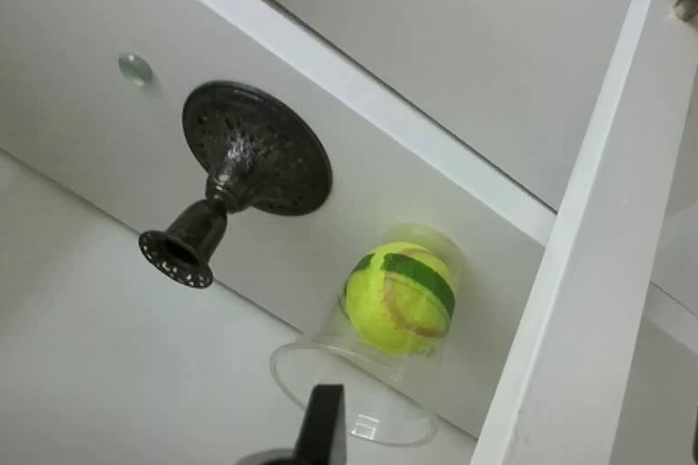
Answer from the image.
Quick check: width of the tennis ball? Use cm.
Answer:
6.1
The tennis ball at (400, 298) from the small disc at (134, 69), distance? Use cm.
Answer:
18.9
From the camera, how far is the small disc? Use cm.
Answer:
35.4
